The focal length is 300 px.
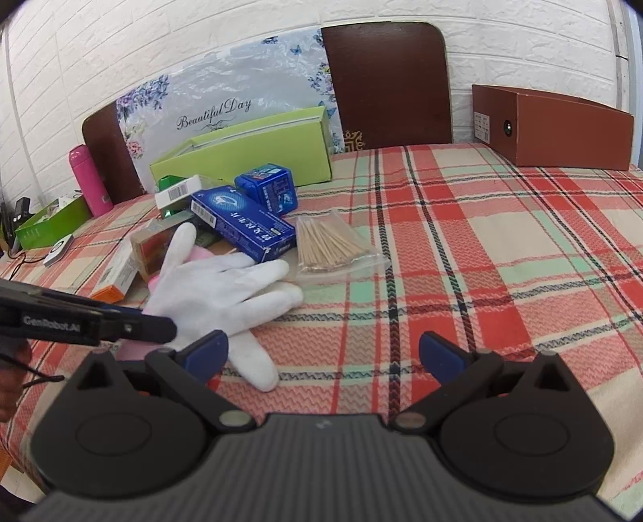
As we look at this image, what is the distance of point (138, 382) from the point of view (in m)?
0.072

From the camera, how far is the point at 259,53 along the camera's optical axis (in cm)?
43.9

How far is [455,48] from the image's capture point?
0.409 m

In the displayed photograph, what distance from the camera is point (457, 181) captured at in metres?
0.353

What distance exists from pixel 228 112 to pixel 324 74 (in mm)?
198

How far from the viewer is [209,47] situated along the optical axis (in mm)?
450

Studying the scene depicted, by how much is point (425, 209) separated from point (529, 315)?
176mm

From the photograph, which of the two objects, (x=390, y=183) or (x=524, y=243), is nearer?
(x=524, y=243)

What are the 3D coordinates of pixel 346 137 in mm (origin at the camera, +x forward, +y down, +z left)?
(520, -227, -46)

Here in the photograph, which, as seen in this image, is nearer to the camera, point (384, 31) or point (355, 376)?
point (355, 376)

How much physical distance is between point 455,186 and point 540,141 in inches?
6.61

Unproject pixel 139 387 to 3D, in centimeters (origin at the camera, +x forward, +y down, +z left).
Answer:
(7.3, 3.9, 5.6)

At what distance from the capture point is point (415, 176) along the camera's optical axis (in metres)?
0.382

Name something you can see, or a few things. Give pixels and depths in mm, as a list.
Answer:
- brown box (555, 129): 304 mm
- small blue box (267, 187): 330 mm
- pink bottle (87, 179): 551 mm

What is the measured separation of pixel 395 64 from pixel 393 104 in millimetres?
76

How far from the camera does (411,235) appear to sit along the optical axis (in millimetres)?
275

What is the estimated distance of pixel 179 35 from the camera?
43.1 cm

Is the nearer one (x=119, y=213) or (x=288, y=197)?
(x=288, y=197)
